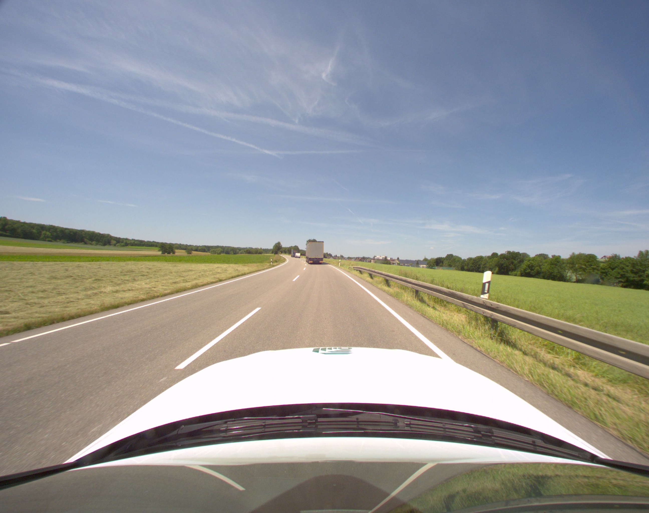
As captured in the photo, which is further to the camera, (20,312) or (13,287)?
(13,287)

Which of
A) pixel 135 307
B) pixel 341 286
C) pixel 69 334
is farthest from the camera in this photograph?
pixel 341 286

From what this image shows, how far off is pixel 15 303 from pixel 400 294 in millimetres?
17674

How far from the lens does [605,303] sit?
1562cm

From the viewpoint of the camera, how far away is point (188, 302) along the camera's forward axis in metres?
8.25

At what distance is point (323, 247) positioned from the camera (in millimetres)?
40986

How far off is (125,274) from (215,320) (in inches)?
1032

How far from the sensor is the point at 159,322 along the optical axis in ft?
19.2

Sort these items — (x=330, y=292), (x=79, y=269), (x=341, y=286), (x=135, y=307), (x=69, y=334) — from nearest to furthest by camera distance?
1. (x=69, y=334)
2. (x=135, y=307)
3. (x=330, y=292)
4. (x=341, y=286)
5. (x=79, y=269)

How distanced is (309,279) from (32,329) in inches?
452

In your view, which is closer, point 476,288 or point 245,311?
point 245,311

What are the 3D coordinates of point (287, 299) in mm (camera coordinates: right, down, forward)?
(-1480, 1564, 8647)

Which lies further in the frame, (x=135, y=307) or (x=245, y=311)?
(x=135, y=307)

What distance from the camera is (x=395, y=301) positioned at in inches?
316

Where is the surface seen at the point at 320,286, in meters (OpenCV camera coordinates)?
(-0.43, 1.57, 12.20)

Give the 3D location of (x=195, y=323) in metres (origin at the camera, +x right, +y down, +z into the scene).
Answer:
(-3.12, 1.58, 5.68)

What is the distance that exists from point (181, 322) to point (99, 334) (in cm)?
145

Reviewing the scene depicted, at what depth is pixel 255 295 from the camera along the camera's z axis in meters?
9.53

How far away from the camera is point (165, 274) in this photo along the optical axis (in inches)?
1044

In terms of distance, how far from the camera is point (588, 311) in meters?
11.5

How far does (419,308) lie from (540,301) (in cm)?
1112

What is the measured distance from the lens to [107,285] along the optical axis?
1757 centimetres

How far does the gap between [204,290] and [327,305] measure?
6722mm
